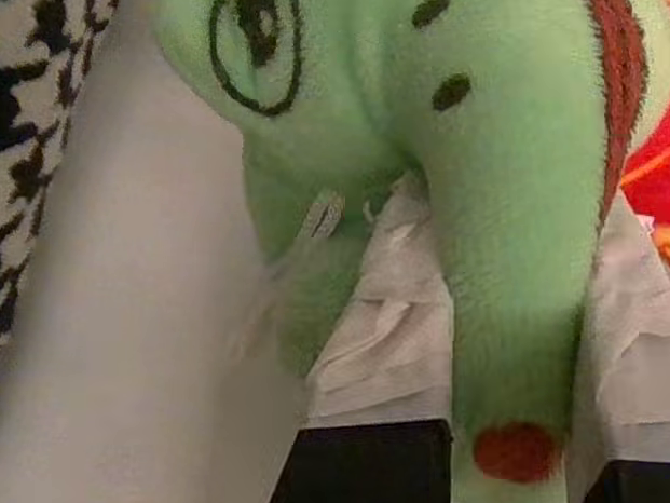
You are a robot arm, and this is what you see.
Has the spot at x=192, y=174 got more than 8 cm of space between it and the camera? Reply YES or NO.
YES
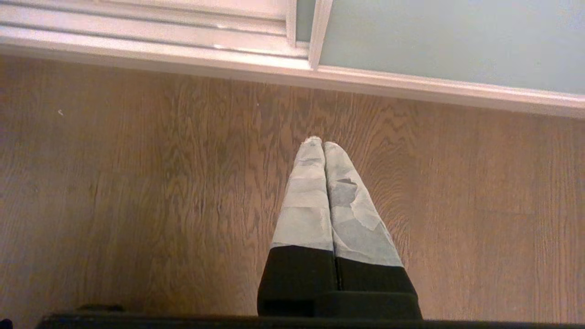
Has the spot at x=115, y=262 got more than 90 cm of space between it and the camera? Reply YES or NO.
NO
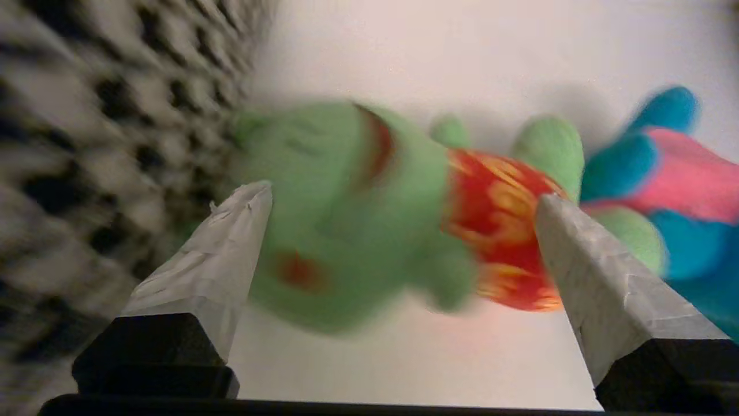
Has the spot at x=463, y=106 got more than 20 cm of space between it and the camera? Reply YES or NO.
YES
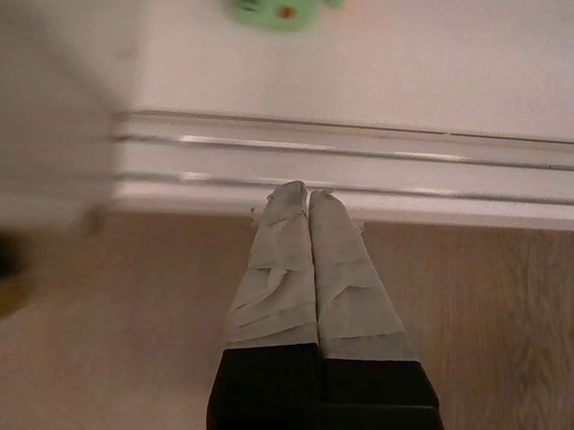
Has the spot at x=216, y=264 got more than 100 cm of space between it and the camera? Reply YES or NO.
NO
